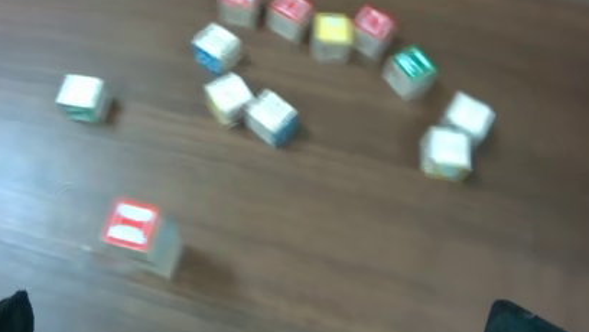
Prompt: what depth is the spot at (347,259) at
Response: about 38.6 cm

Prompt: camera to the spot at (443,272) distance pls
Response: about 38.8 cm

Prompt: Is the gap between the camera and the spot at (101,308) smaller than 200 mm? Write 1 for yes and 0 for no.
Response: 0

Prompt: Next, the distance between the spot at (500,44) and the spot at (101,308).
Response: about 44.5 cm

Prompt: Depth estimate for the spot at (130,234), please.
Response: about 29.0 cm

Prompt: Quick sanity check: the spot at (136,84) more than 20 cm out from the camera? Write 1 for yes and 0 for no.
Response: 1

